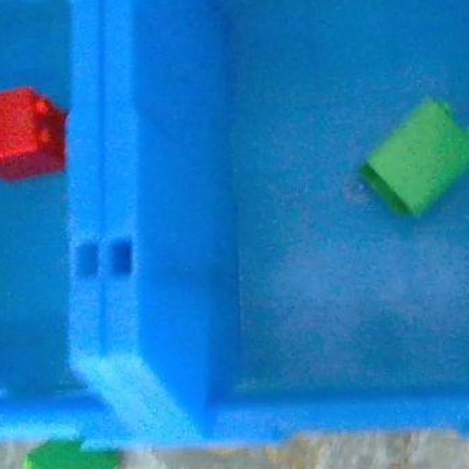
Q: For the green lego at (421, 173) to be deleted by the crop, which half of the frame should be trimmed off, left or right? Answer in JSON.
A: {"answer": "right"}
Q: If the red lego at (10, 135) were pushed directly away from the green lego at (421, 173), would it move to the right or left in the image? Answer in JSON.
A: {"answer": "left"}
